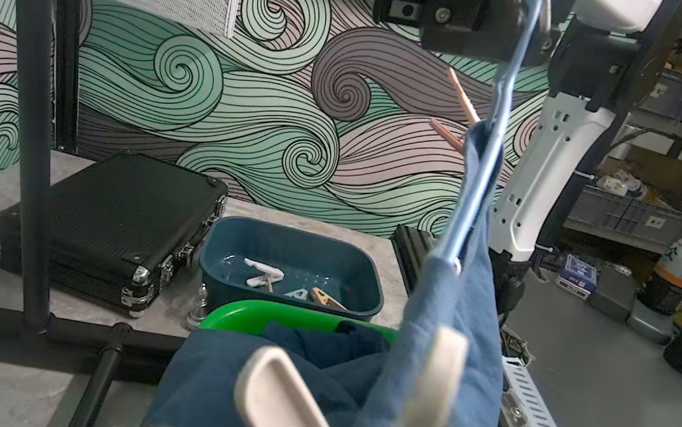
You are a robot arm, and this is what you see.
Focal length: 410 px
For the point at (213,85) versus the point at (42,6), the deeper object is the point at (213,85).
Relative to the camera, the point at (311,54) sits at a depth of 30.9 in.
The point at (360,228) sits 36.8 in from the camera.
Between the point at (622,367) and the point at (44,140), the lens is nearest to the point at (44,140).
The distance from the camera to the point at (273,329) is 14.4 in.
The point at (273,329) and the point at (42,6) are 11.7 in apart.
